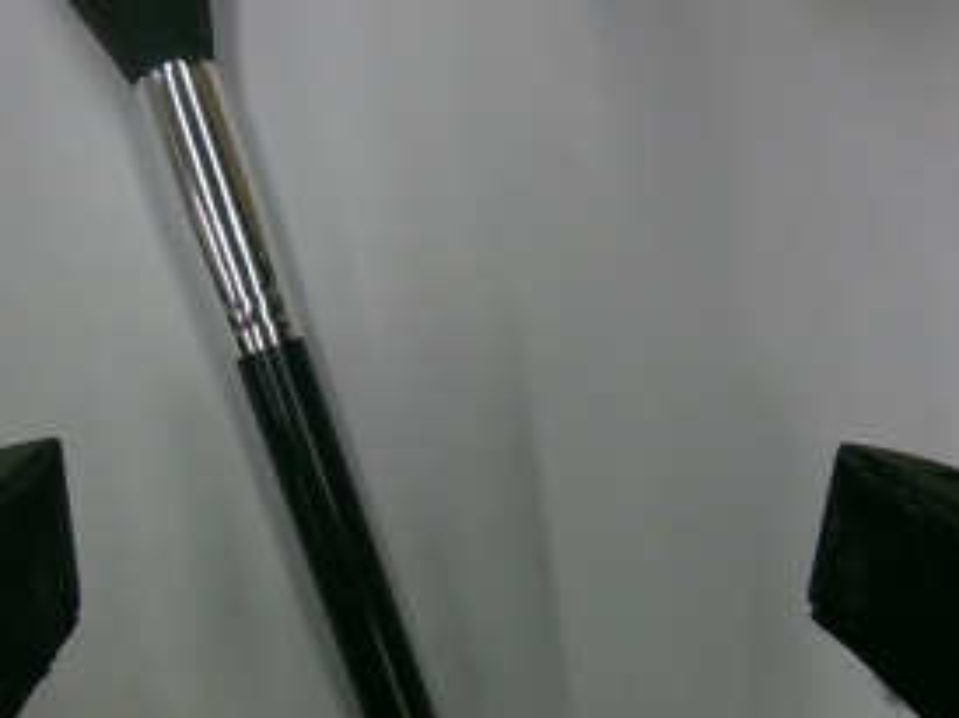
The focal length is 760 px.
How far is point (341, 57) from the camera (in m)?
0.130
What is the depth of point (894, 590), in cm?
8.0
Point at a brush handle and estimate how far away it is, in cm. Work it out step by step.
Location: (278, 373)
Opposite edges: (309, 567), (372, 544)
Size in pixels = sqrt((372 - 309)^2 + (567 - 544)^2) = 67 px
Physical size ≈ 1.1 cm
Depth = focal length * physical size / size in pixels = 760 * 1.1 / 67 = 12.5 cm
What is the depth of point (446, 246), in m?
0.133
